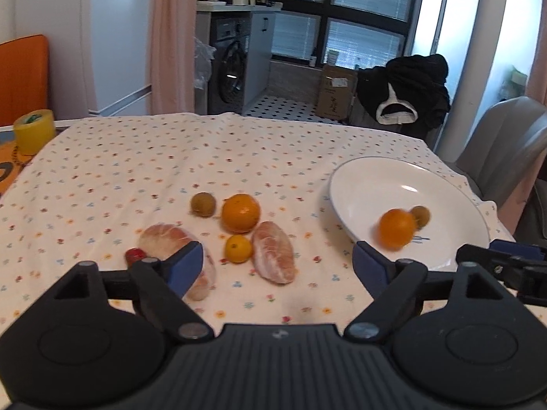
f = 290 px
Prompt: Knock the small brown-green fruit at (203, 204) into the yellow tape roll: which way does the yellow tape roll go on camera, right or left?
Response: Left

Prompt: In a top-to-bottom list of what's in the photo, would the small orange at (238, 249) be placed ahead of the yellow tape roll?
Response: No

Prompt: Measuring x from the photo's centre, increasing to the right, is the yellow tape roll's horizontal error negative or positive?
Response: Negative

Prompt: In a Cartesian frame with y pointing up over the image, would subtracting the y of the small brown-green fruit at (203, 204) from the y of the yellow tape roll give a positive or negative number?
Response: Positive

